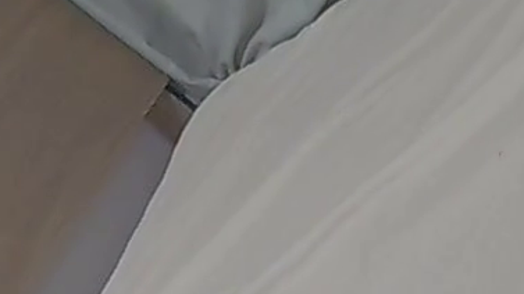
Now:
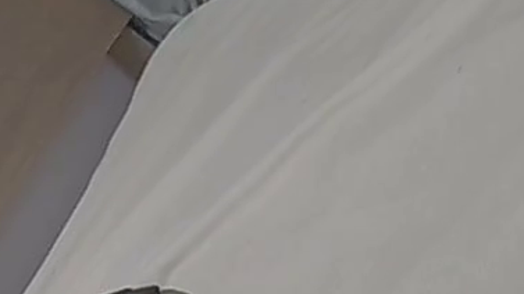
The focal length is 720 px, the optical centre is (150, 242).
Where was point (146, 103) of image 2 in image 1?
[184, 168]
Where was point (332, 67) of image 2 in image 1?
[372, 142]
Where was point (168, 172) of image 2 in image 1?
[208, 240]
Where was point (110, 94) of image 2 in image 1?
[148, 158]
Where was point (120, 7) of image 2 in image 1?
[158, 71]
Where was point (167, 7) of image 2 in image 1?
[205, 72]
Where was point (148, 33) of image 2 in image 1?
[186, 97]
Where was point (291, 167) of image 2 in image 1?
[332, 242]
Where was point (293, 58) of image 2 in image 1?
[333, 131]
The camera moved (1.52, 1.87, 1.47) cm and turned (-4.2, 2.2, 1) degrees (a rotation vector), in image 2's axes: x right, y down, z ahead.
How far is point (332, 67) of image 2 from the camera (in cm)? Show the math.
Same point in image 1: (372, 142)
Lens distortion: too large to triangulate
Depth ≈ 73.6 cm
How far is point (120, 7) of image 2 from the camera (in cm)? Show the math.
Same point in image 1: (158, 71)
Lens distortion: too large to triangulate
Depth ≈ 148.4 cm
